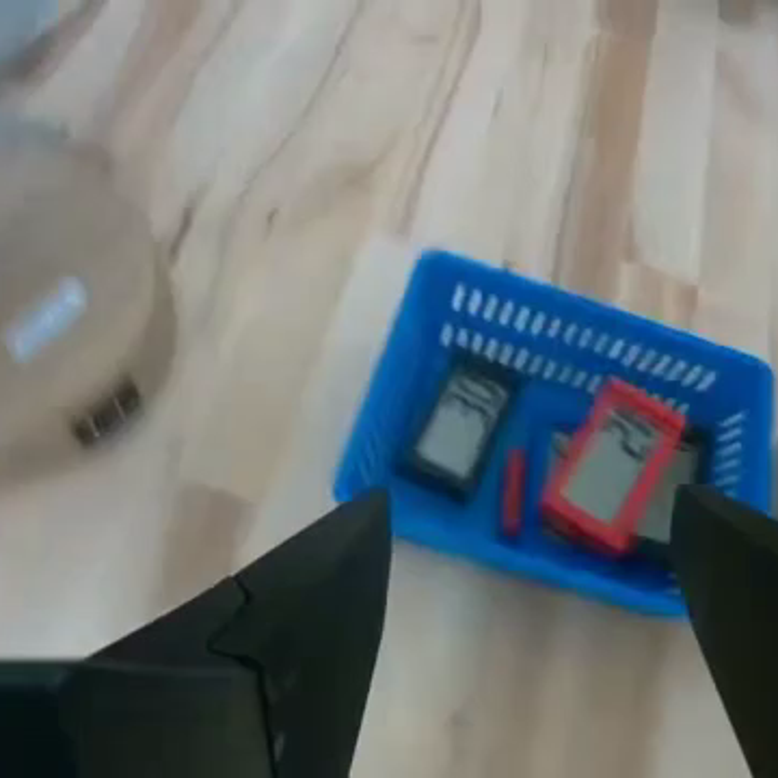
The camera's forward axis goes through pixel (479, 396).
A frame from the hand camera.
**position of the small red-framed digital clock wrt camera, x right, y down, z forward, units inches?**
(1.7, 1.5, 10.4)

